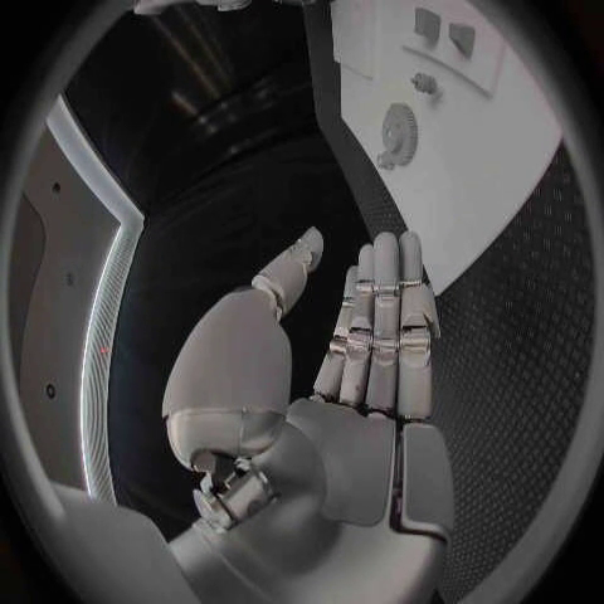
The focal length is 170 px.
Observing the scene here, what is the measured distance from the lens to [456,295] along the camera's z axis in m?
0.14

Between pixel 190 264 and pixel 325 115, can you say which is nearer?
pixel 325 115

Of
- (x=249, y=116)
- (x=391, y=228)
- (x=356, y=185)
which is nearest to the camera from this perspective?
(x=391, y=228)

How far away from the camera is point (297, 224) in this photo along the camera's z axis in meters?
1.35

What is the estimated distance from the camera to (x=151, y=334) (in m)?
1.05

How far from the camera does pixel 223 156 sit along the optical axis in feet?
4.42

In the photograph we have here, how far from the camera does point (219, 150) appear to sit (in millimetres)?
1271

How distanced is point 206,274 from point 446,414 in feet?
5.02

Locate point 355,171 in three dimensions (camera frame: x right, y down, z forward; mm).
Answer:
(114, -231, 326)

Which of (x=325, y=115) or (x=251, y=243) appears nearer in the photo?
(x=325, y=115)

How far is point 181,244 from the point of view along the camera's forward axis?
1320mm

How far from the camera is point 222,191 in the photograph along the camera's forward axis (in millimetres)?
1412

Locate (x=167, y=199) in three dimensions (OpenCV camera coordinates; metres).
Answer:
(-1.520, -0.915, 1.407)

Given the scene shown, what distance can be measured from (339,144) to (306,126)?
4.863 ft

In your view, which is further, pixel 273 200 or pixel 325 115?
pixel 273 200

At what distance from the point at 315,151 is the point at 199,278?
1.46 m

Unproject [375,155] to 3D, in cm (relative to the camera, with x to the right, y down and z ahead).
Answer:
(11.5, -19.0, 22.3)

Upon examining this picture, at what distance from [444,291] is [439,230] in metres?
0.06

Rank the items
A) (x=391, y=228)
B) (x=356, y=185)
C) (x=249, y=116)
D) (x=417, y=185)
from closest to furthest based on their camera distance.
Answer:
(x=417, y=185) → (x=391, y=228) → (x=356, y=185) → (x=249, y=116)

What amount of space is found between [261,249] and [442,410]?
1345 mm

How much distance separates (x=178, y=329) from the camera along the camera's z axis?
1144 mm

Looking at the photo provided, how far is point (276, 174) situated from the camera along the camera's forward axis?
4.683 ft

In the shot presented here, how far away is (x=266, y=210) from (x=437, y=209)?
4.706ft
